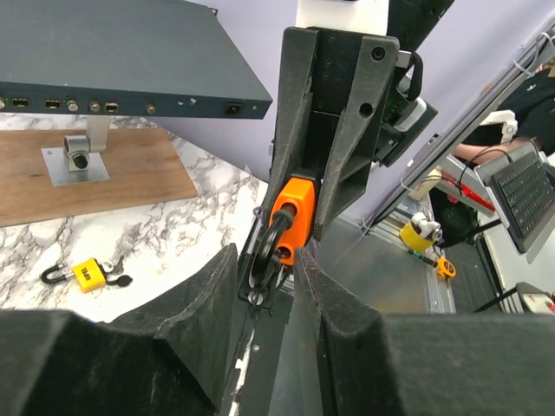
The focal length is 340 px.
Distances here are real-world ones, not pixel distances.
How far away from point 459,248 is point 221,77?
2687 mm

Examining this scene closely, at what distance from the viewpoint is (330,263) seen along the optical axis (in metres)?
0.83

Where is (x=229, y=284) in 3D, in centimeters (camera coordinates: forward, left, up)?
(11.7, 1.7, -2.5)

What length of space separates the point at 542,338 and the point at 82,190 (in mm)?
736

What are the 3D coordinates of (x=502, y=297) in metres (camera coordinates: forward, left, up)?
(2.060, -1.365, -0.524)

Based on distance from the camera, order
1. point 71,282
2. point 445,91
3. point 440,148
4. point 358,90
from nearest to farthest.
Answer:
point 358,90 < point 71,282 < point 445,91 < point 440,148

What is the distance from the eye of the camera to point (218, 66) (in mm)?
552

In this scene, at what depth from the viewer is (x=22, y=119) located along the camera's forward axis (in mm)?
703

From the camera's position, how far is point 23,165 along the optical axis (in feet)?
2.05

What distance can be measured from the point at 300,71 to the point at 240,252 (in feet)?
1.85

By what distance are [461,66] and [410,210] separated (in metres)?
0.55

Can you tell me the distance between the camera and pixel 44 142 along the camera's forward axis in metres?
0.67

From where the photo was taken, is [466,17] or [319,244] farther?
[319,244]

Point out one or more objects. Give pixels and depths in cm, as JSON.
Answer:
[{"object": "wooden board", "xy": [130, 173], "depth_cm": 72.1}, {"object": "dark shackle", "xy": [268, 247], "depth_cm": 15.2}, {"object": "metal hasp", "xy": [78, 160], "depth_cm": 63.6}, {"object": "yellow padlock", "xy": [87, 273], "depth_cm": 54.0}]

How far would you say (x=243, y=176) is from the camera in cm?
89.2

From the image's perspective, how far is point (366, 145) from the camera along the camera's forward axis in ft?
0.74

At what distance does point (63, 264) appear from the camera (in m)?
0.56

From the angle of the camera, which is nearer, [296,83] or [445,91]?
[296,83]
